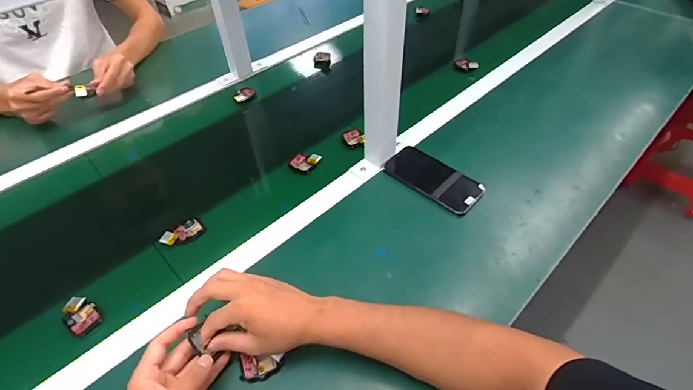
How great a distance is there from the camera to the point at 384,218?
0.586m

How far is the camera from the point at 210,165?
1203mm

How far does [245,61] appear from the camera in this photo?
0.840 metres

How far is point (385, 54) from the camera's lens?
20.06 inches

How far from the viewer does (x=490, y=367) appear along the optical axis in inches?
14.87

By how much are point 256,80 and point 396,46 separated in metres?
0.487

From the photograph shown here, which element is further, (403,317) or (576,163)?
(576,163)

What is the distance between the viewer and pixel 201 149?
3.867 feet

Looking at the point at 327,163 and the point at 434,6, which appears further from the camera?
the point at 434,6

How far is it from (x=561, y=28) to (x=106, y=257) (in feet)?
4.686

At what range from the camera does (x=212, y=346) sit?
16.42 inches

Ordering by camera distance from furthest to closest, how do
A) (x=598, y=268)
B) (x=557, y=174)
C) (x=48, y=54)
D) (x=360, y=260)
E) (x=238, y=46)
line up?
(x=598, y=268) → (x=48, y=54) → (x=238, y=46) → (x=557, y=174) → (x=360, y=260)

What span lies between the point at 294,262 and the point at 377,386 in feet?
0.672

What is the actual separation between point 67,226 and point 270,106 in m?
0.656

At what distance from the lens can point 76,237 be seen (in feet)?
3.474

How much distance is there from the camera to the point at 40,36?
34.74 inches

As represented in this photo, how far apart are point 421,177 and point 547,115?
317 mm

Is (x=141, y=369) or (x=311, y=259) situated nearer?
(x=141, y=369)

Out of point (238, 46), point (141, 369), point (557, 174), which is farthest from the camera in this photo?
point (238, 46)

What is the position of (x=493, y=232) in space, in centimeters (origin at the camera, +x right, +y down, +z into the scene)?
(21.8, 5.6, 56.8)

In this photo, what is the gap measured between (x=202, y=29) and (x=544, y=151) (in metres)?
0.904

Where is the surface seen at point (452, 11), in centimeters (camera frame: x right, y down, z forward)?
(35.4, -61.6, 128.2)

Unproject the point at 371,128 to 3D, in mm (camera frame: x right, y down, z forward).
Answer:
(39, -107, 609)
